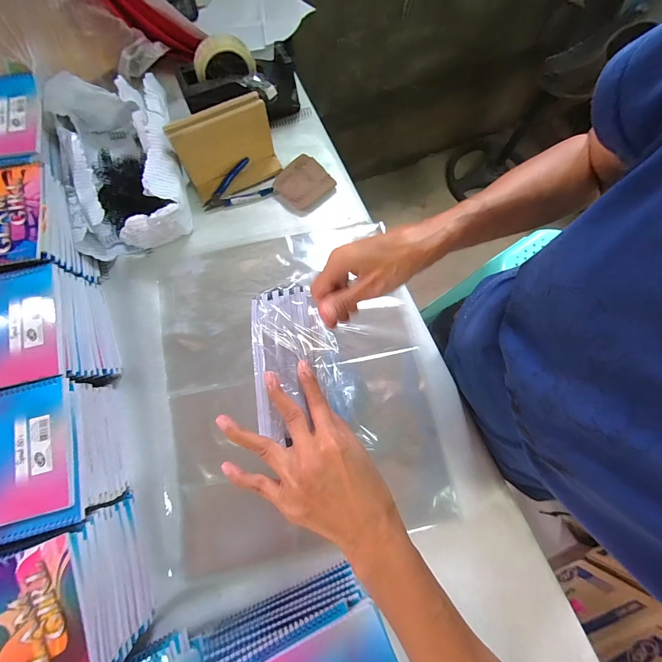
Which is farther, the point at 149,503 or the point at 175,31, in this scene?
the point at 175,31

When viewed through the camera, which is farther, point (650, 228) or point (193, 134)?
point (193, 134)

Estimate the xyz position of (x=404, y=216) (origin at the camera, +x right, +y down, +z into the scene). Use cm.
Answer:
(34.9, -54.4, 148.8)

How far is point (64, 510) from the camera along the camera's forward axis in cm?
35.0

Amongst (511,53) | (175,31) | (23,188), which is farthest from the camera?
(511,53)

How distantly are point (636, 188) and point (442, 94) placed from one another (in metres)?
1.637

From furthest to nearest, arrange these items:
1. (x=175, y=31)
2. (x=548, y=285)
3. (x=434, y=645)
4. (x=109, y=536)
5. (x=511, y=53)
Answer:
(x=511, y=53) → (x=175, y=31) → (x=109, y=536) → (x=548, y=285) → (x=434, y=645)

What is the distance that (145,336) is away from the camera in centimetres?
50.9

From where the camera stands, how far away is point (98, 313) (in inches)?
19.37

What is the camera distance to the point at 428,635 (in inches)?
8.42

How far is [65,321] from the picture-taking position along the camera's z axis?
1.388ft

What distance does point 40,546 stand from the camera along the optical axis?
0.334m

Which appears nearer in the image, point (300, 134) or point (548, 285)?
point (548, 285)

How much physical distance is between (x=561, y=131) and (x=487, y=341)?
6.053ft

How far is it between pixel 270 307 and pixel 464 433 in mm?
355

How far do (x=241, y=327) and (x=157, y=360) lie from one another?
0.138 m

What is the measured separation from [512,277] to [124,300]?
597mm

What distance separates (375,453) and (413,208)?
1.340 m

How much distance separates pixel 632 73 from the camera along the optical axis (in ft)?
0.700

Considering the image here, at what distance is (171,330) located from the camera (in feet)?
1.680

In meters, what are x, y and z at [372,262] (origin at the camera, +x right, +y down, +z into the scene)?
(0.034, -0.056, 0.255)

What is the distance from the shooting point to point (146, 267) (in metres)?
0.541

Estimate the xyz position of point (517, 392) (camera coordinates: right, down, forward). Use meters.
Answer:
(0.175, 0.057, 0.294)
